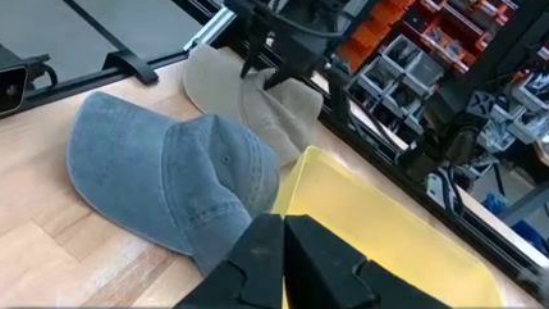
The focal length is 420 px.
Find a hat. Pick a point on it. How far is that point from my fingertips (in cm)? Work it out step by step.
Where the fingertips would meet: pixel (282, 222), depth ≈ 10.9 cm
Hat: pixel (215, 83), depth ≈ 51.0 cm
Ahead = object depth − fingertip depth = 51.0 − 10.9 = 40.1 cm
Right of the fingertips ≈ -4.2 cm
Down from the fingertips ≈ -10.1 cm
Distance = √(ahead² + right² + down²) = √(40.1² + (-4.2)² + (-10.1)²) = 41.6 cm
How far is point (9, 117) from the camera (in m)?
0.340
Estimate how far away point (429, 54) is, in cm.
183.9
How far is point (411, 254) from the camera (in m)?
0.448
